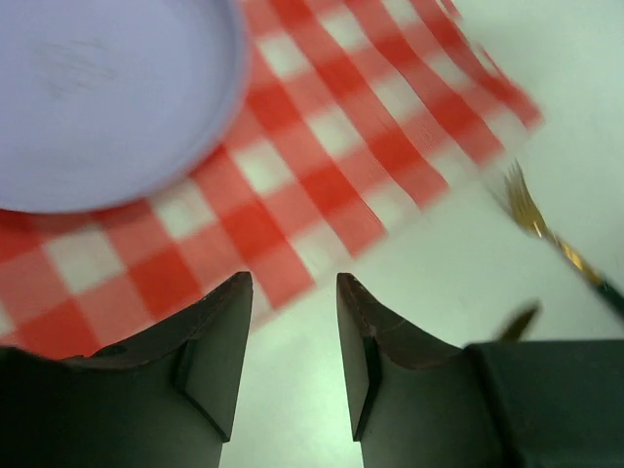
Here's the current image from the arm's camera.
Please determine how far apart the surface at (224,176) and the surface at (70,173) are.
approximately 8.3 cm
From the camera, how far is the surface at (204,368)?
approximately 8.7 cm
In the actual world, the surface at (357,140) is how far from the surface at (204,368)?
approximately 20.1 cm
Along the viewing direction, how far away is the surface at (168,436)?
approximately 6.7 cm
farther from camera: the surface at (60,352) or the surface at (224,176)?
the surface at (224,176)
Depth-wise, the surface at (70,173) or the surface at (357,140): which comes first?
the surface at (70,173)
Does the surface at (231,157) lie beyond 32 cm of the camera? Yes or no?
no
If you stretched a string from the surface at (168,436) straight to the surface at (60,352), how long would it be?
approximately 15.9 cm
